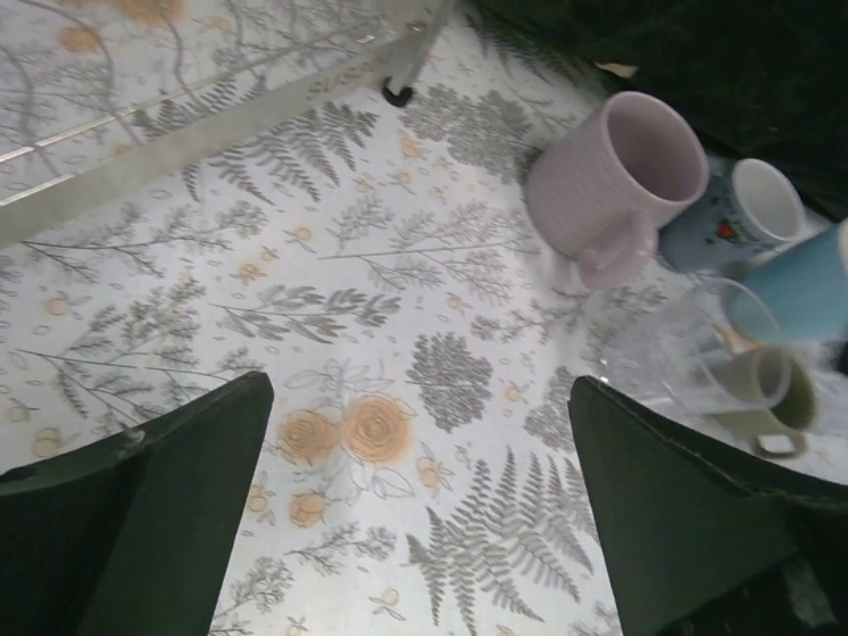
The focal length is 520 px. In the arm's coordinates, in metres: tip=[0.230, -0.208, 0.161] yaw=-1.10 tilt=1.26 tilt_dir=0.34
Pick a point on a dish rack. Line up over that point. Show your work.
Dish rack: pixel (122, 92)
Spot straight below the gripper: (310, 449)
Offset right in the image ≈ -0.129 m
Offset up in the image ≈ 0.203 m
Image right, in the arm's axes = (cos(yaw), sin(yaw)) = (cos(-1.10), sin(-1.10)) = (0.454, -0.891)
Image up, in the arm's axes = (-sin(yaw), cos(yaw)) = (0.891, 0.454)
Move = offset right × image right + offset up × image up = -0.129 × (0.454, -0.891) + 0.203 × (0.891, 0.454) = (0.122, 0.207) m
Target = tip + move = (0.230, -0.208) + (0.122, 0.207) = (0.352, -0.001) m
Distance to move = √(0.122² + 0.207²) = 0.240 m
Already lined up (within 0.02 m)? 0.240 ≥ 0.02, so no
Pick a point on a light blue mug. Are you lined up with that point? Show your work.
Light blue mug: pixel (802, 284)
Spot straight below the gripper: (310, 449)
Offset right in the image ≈ 0.349 m
Offset up in the image ≈ 0.131 m
Image right, in the arm's axes = (cos(yaw), sin(yaw)) = (cos(-1.10), sin(-1.10)) = (0.454, -0.891)
Image up, in the arm's axes = (-sin(yaw), cos(yaw)) = (0.891, 0.454)
Move = offset right × image right + offset up × image up = 0.349 × (0.454, -0.891) + 0.131 × (0.891, 0.454) = (0.275, -0.251) m
Target = tip + move = (0.230, -0.208) + (0.275, -0.251) = (0.505, -0.459) m
Distance to move = √(0.275² + (-0.251)²) = 0.372 m
Lined up (within 0.02 m)? 0.372 ≥ 0.02, so no
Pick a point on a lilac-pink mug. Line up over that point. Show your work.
Lilac-pink mug: pixel (607, 191)
Spot straight below the gripper: (310, 449)
Offset right in the image ≈ 0.168 m
Offset up in the image ≈ 0.166 m
Image right, in the arm's axes = (cos(yaw), sin(yaw)) = (cos(-1.10), sin(-1.10)) = (0.454, -0.891)
Image up, in the arm's axes = (-sin(yaw), cos(yaw)) = (0.891, 0.454)
Move = offset right × image right + offset up × image up = 0.168 × (0.454, -0.891) + 0.166 × (0.891, 0.454) = (0.224, -0.074) m
Target = tip + move = (0.230, -0.208) + (0.224, -0.074) = (0.454, -0.282) m
Distance to move = √(0.224² + (-0.074)²) = 0.236 m
Already lined up (within 0.02 m)? 0.236 ≥ 0.02, so no
